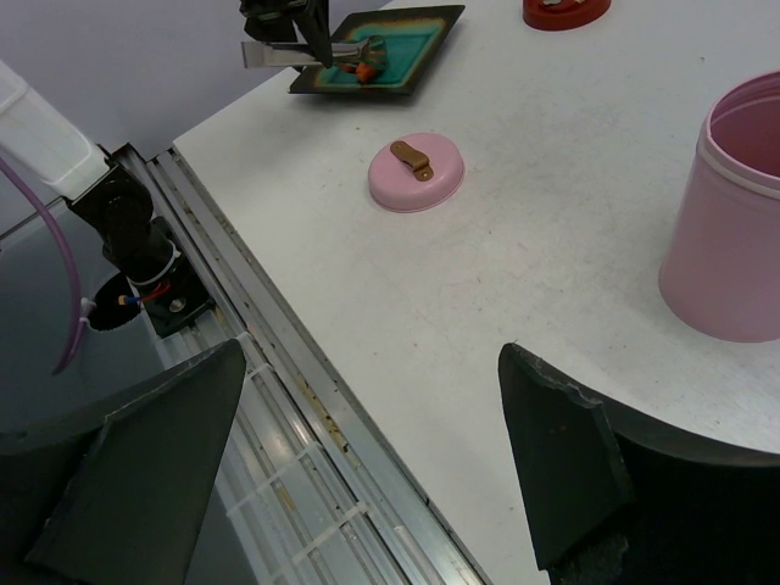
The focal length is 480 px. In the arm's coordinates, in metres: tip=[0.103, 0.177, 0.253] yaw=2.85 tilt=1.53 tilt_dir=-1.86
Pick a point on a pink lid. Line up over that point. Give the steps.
Pink lid: at (412, 185)
Spot straight below the gripper: (473, 520)
Offset right in the picture ≈ -0.027 m
Offset up in the picture ≈ 0.326 m
Picture right, in the arm's axes = (cos(yaw), sin(yaw)) = (cos(2.85), sin(2.85)) = (-0.958, 0.287)
Picture up, in the arm's axes = (-sin(yaw), cos(yaw)) = (-0.287, -0.958)
Move = offset right * picture right + offset up * picture up = -0.027 * (-0.958, 0.287) + 0.326 * (-0.287, -0.958) = (-0.068, -0.320) m
New position = tip + move = (0.103, 0.177) + (-0.068, -0.320) = (0.035, -0.143) m
Distance to move = sqrt((-0.068)^2 + (-0.320)^2) = 0.327 m
Lined up before moving (within 0.02 m)? 0.327 >= 0.02, so no
